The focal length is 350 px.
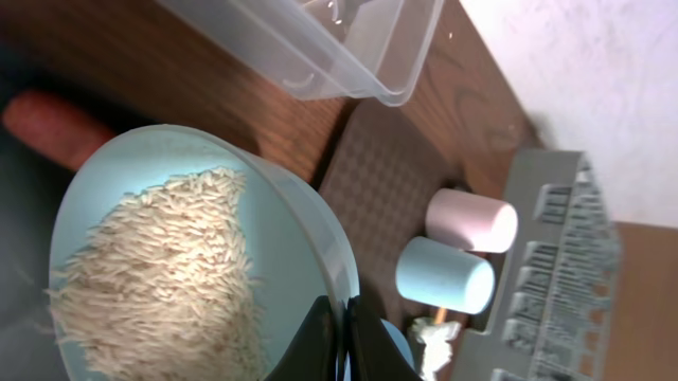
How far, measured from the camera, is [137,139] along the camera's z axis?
0.411ft

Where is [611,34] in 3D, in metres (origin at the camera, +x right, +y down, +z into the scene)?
(0.323, -0.188, 0.407)

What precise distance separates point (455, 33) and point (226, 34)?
324 mm

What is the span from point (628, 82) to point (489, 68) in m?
0.18

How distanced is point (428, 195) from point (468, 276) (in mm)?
115

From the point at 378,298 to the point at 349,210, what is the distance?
0.11 m

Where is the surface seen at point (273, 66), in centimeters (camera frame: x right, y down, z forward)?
(-4.5, -8.4, 23.1)

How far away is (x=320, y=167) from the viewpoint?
30.6cm

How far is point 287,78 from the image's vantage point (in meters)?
0.24

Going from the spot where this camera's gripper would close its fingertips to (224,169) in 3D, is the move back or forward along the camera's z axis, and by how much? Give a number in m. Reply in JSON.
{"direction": "forward", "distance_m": 0.041}

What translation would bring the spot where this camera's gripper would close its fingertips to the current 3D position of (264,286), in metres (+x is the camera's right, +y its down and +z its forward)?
(-0.030, 0.004, 0.042)

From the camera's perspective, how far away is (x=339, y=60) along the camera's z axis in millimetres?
192

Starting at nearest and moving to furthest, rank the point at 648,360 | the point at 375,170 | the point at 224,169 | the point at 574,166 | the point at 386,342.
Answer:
the point at 386,342, the point at 224,169, the point at 375,170, the point at 574,166, the point at 648,360

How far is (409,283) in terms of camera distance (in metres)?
0.38

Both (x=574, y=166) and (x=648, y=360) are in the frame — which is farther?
(x=648, y=360)

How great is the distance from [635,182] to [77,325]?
94.4 centimetres

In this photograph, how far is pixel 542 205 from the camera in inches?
20.79

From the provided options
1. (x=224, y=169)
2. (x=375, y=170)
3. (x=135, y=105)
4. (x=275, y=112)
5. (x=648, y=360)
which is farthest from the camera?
(x=648, y=360)

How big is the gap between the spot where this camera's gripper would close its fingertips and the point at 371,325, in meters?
0.02

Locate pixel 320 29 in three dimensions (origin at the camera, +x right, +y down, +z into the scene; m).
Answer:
(-0.010, -0.080, 0.170)

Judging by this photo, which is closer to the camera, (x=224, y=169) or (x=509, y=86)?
(x=224, y=169)

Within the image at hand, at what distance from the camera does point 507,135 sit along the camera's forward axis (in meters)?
0.57

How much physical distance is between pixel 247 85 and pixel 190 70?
0.04 metres

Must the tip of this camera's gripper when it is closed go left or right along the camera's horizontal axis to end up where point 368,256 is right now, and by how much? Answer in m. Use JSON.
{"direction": "right", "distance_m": 0.028}

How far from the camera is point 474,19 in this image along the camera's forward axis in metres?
0.45

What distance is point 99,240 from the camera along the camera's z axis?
14.1 centimetres

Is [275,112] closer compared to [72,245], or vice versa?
[72,245]
